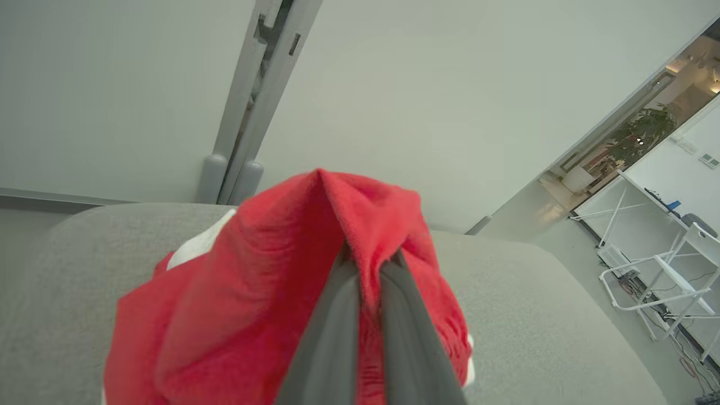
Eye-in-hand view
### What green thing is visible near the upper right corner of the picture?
A leafy plant

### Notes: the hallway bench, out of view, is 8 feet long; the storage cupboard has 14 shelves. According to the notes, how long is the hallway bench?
The hallway bench is 8 feet long.

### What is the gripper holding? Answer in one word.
Cloth

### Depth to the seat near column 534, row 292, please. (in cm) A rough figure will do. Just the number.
52

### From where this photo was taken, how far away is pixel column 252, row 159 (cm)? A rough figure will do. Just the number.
56

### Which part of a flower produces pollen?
The anther, on the stamen

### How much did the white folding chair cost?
Can't tell from the photo

